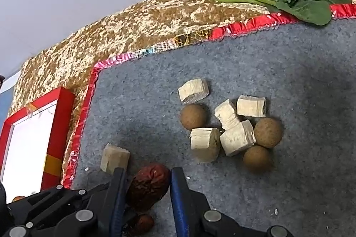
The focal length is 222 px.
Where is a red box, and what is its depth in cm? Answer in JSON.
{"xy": [57, 129], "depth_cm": 29.7}
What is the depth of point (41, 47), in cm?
50.6
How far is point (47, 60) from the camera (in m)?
0.455
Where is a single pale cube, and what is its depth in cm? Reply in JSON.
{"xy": [115, 157], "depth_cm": 21.7}
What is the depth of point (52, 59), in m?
0.438
